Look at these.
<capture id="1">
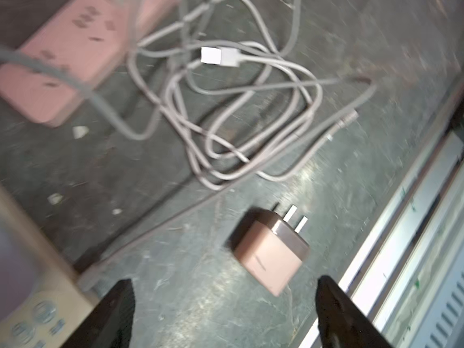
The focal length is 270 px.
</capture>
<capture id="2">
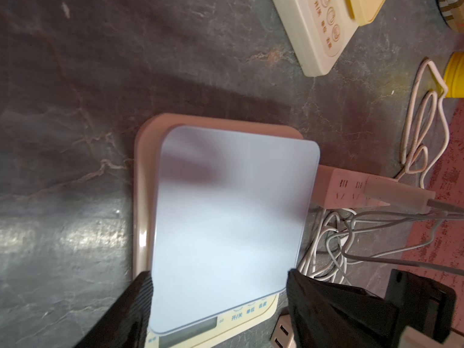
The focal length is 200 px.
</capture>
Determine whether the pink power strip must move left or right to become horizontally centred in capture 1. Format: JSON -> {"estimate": "right"}
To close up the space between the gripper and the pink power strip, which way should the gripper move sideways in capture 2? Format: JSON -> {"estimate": "right"}
